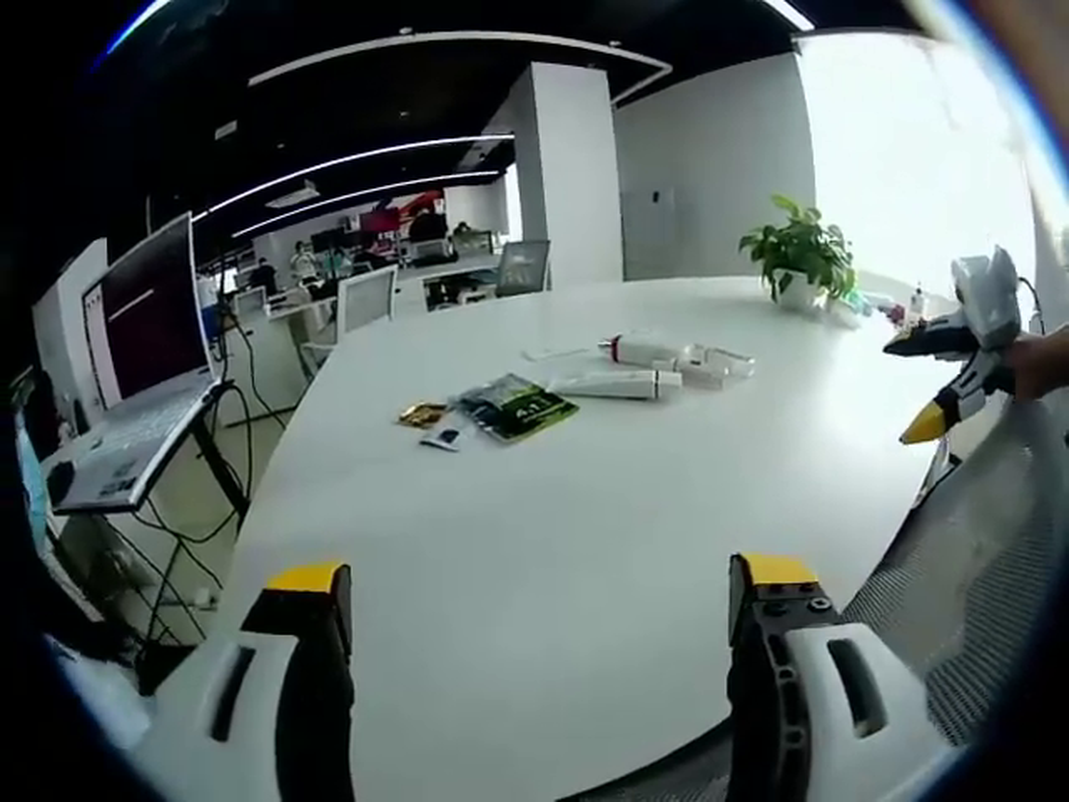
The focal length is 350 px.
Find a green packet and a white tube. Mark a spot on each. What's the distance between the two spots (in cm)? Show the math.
Green packet: pixel (510, 408), depth ≈ 46.5 cm
White tube: pixel (647, 385), depth ≈ 45.0 cm
Offset in the image plane ≈ 18.3 cm
Depth offset = 46.5 − 45.0 = 1.5 cm
Straight-line distance = √(offset in the image plane² + depth offset²) = √(18.3² + 1.5²) = 18.4 cm
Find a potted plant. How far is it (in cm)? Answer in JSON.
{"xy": [804, 254], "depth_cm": 73.3}
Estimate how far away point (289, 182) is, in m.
3.693
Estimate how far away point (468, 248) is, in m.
3.816
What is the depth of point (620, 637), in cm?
18.9
